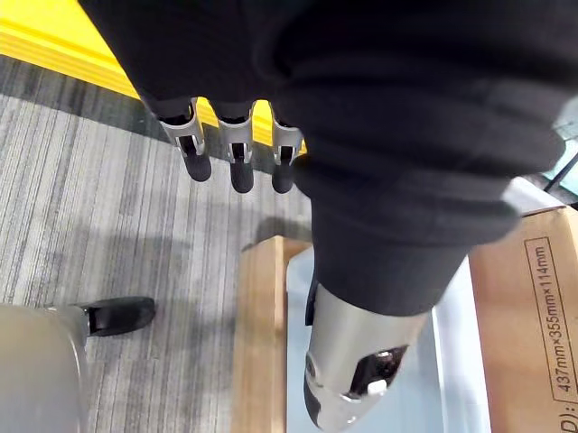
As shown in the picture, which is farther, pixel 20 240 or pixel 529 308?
pixel 20 240

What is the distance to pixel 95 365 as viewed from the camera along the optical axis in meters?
0.480

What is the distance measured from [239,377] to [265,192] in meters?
0.422

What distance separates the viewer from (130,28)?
0.204 feet

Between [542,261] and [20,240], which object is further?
[20,240]

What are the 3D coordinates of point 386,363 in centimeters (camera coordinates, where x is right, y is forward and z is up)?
(2.8, 8.5, -4.3)

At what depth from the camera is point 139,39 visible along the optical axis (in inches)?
2.57

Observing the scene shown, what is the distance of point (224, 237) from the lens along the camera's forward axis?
0.626 meters

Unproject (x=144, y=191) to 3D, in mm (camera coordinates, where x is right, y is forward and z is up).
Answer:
(-315, 581, 72)

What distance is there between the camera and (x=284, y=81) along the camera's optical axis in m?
0.062

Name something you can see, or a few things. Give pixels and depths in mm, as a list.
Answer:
- wooden plank (261,343): 595 mm

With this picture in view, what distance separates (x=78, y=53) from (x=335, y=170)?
1.984 ft

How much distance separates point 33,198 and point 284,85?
0.638 meters

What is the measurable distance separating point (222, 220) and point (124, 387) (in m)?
0.359

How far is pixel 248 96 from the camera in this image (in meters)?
0.081

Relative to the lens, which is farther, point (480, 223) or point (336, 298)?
point (336, 298)

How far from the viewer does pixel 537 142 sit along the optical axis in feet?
0.176

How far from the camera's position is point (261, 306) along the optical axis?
61.6cm
